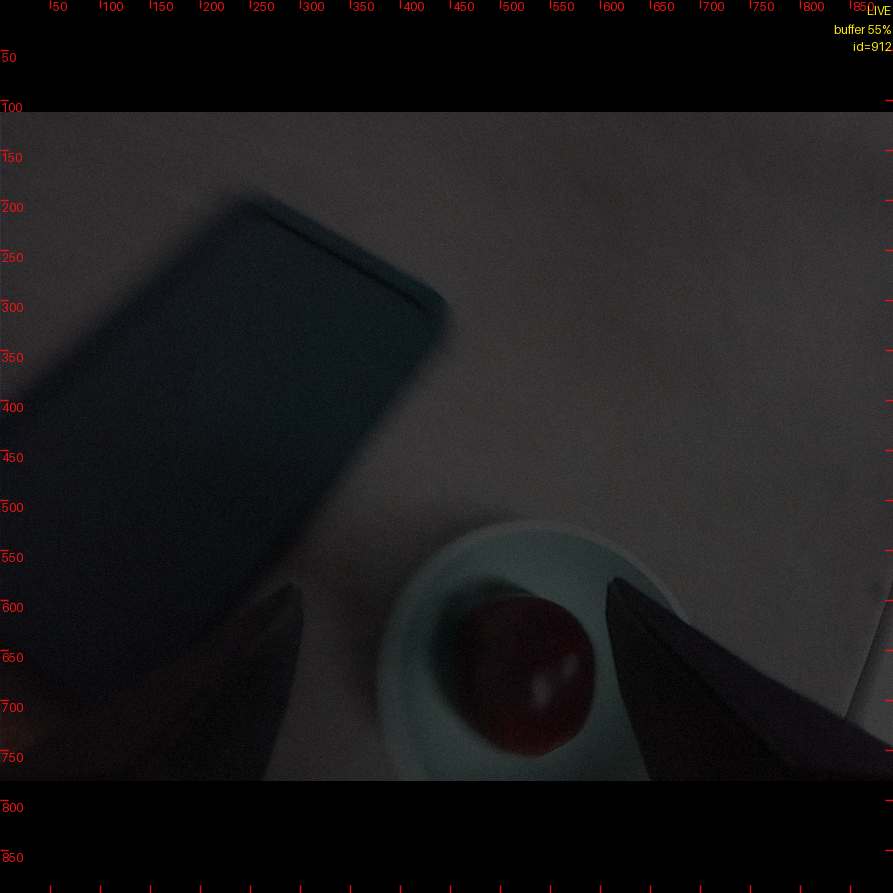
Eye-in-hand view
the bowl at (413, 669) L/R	Left.
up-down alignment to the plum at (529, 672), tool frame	Down by 86 millimetres.
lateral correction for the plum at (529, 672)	Right.
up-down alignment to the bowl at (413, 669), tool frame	Down by 113 millimetres.
